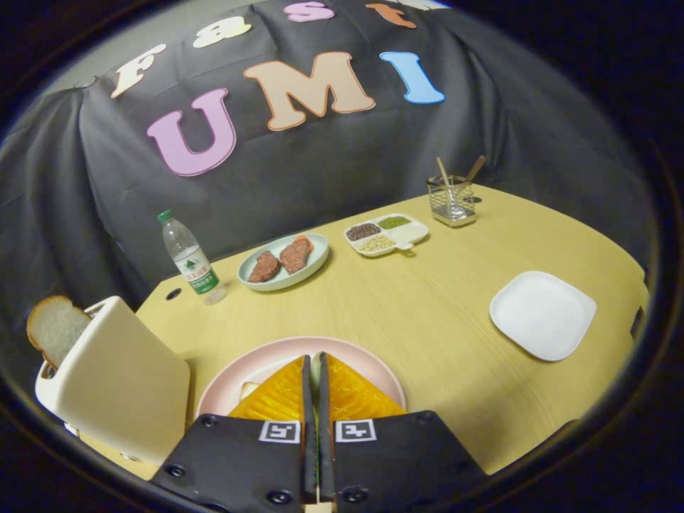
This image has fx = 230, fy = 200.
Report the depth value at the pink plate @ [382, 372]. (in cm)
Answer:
I'd estimate 18.8 cm.
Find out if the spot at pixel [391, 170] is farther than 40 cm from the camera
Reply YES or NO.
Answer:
YES.
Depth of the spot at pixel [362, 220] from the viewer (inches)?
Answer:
Roughly 26.3 in.
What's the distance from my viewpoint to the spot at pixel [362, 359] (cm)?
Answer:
The camera is 21.0 cm from the spot at pixel [362, 359].
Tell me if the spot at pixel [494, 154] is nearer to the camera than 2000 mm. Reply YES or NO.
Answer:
YES.
